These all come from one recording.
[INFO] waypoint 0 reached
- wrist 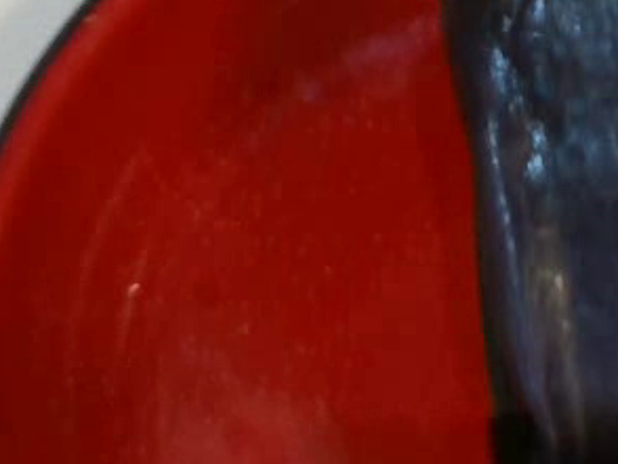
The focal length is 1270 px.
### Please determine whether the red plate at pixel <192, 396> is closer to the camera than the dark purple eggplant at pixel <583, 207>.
No

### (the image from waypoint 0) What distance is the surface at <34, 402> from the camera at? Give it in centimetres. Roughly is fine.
27

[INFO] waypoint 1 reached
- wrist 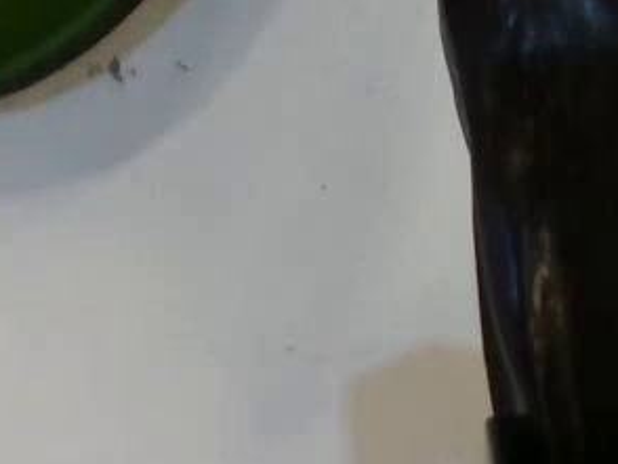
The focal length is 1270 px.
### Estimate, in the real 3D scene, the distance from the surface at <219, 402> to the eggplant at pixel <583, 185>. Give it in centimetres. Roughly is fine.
22

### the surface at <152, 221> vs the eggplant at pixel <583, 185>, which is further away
surface at <152, 221>

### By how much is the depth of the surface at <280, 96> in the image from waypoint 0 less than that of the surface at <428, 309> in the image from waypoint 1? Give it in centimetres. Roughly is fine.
5

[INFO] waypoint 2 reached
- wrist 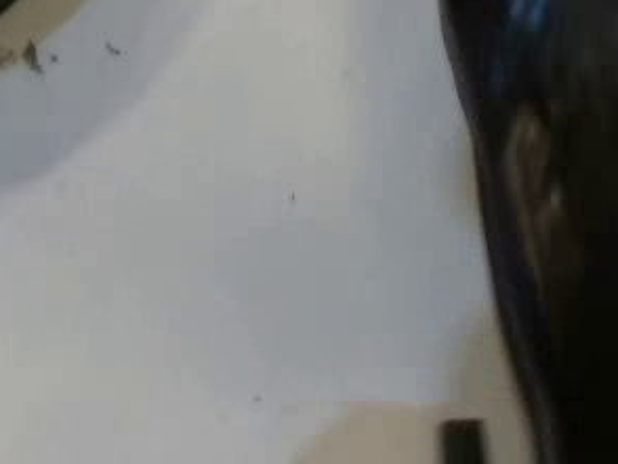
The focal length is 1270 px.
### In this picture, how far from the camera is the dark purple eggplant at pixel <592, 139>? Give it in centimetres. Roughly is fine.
20

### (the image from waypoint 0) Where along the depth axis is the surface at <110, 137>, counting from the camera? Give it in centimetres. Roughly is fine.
27

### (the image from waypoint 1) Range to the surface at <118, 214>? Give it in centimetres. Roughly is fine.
35

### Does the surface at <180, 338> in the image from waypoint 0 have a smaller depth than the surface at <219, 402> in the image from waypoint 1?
Yes

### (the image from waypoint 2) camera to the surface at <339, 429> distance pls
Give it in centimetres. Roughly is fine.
28

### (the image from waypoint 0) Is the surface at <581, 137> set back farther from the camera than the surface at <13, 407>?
No

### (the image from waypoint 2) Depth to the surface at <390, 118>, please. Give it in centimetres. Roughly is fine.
26

